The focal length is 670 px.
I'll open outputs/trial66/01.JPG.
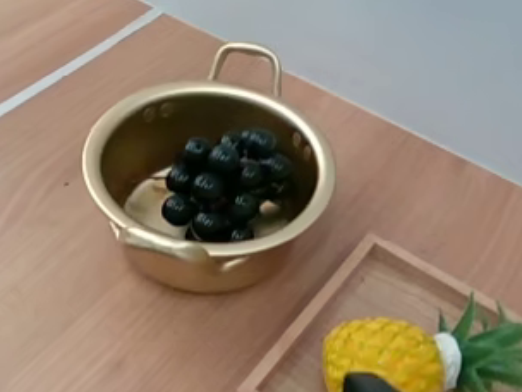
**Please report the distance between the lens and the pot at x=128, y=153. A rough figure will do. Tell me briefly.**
Close to 48 cm.

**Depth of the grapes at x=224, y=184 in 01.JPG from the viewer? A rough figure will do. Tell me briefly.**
43 cm from the camera.

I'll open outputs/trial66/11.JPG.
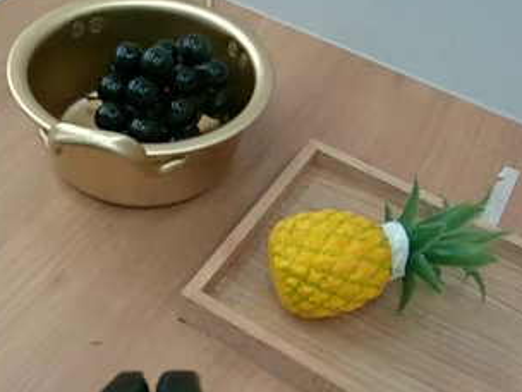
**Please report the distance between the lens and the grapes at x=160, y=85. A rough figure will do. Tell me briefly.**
Approximately 42 cm.

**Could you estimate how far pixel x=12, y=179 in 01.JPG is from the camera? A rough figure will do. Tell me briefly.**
Looks like 51 cm.

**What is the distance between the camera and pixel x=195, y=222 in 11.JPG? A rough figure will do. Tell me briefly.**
Roughly 43 cm from the viewpoint.

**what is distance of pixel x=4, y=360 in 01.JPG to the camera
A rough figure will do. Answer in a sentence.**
I'd say 40 cm.

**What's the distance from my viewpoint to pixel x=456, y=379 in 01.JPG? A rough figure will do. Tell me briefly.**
37 cm.

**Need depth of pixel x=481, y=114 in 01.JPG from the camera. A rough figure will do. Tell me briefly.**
About 55 cm from the camera.

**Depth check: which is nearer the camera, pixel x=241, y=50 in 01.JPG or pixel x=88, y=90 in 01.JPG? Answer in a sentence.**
Pixel x=241, y=50 in 01.JPG sits closer.

